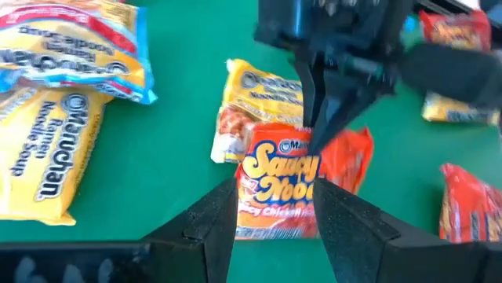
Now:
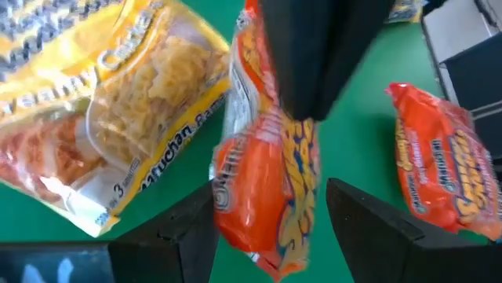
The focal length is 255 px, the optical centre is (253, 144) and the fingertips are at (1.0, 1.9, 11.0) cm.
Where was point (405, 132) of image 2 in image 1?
[450, 202]
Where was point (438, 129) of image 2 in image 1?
[477, 205]
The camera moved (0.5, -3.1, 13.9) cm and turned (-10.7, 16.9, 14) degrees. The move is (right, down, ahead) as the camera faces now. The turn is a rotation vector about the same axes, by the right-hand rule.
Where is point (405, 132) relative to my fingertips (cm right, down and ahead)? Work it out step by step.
Same point in image 1: (450, 202)
Lens distortion: small
With the camera's turn undone = (450, 202) rotated by (10.7, -16.9, -14) degrees = (350, 116)
Shift in x = 350 - 405 = -55 px
Pixels from centre = 350 - 253 = 97 px
Depth = (focal length · move right - pixels from centre · move ahead) / shift = (255 · 0.5 - 97 · 13.9) / (-55) = (127.5 - 1348.3) / (-55) = -1220.8 / (-55) = 22.2 cm
Right of the camera ≈ 13.4 cm
Down from the camera ≈ -1.0 cm
Offset = (right, down, depth) - fingertips = (13.4, -1.0, 22.2) - (1.0, 1.9, 11.0) = (12.4, -2.9, 11.2) cm
Is that point where the fingertips would close? no
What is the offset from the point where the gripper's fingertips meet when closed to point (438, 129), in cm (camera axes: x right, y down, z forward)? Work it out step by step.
Same point in image 1: (477, 205)
Lens distortion: small
With the camera's turn undone = (477, 205) rotated by (10.7, -16.9, -14) degrees = (369, 113)
Shift in x = 369 - 438 = -69 px
Pixels from centre = 369 - 253 = 116 px
Depth = (focal length · move right - pixels from centre · move ahead) / shift = (255 · 0.5 - 116 · 13.9) / (-69) = (127.5 - 1612.4) / (-69) = -1484.9 / (-69) = 21.5 cm
Right of the camera ≈ 15.8 cm
Down from the camera ≈ -1.2 cm
Offset = (right, down, depth) - fingertips = (15.8, -1.2, 21.5) - (1.0, 1.9, 11.0) = (14.8, -3.1, 10.5) cm
Is that point where the fingertips would close? no
